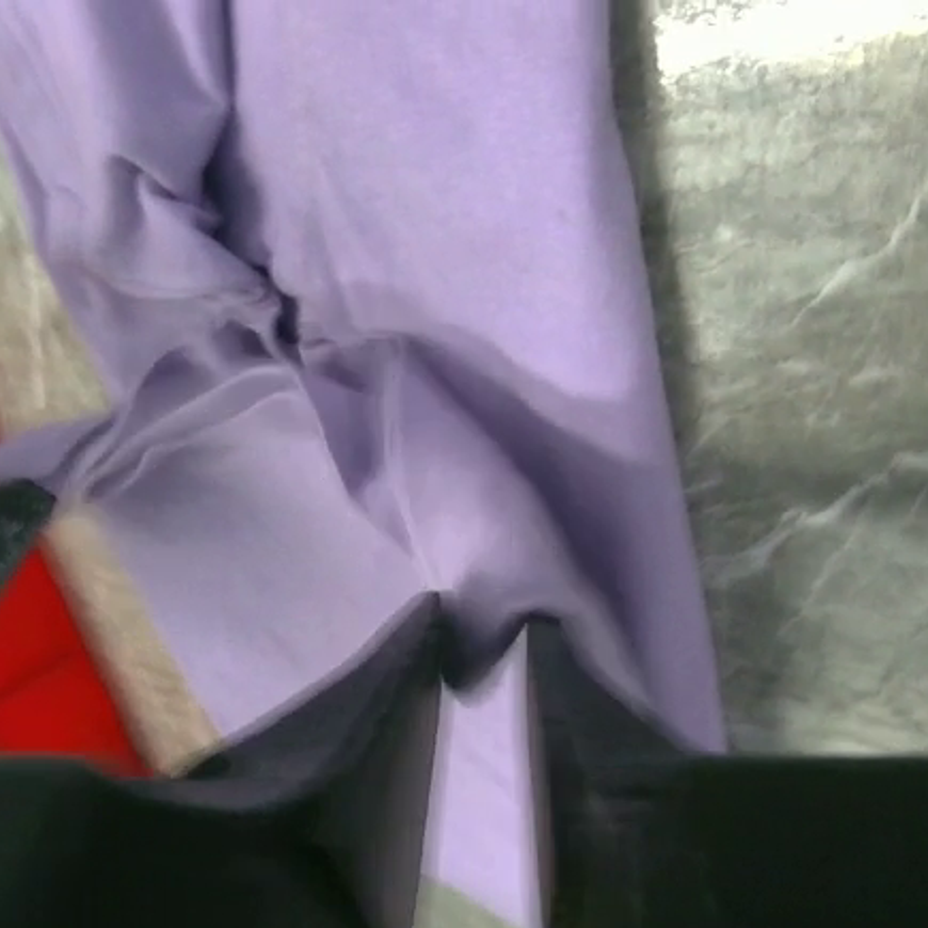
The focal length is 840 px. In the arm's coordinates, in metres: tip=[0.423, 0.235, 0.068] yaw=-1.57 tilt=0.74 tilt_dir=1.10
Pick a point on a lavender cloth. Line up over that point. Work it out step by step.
Lavender cloth: pixel (440, 421)
Spot straight below the gripper: (529, 576)
Error right in the picture ≈ -0.038 m
Error up in the picture ≈ 0.014 m
Picture right, in the arm's axes = (cos(yaw), sin(yaw)) = (cos(-1.57), sin(-1.57)) = (0.001, -1.000)
Picture up, in the arm's axes = (-sin(yaw), cos(yaw)) = (1.000, 0.001)
Move = error right * picture right + error up * picture up = -0.038 * (0.001, -1.000) + 0.014 * (1.000, 0.001) = (0.014, 0.038) m
New position = tip + move = (0.423, 0.235) + (0.014, 0.038) = (0.437, 0.273) m
Distance to move = sqrt(0.014^2 + 0.038^2) = 0.040 m
Already lined up (within 0.02 m)? 0.040 >= 0.02, so no
